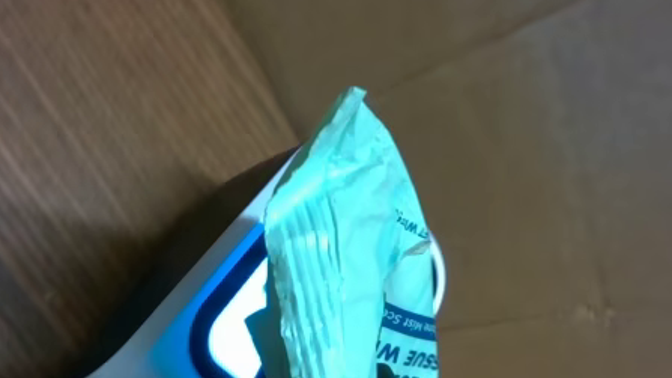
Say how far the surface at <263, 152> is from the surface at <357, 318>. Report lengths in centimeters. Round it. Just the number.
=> 20
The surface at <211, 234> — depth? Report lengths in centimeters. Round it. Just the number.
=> 15
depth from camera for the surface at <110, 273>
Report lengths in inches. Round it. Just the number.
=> 7
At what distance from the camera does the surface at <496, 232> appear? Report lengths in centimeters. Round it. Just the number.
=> 25
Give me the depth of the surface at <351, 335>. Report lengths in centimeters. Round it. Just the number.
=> 7
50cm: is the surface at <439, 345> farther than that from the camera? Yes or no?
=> no
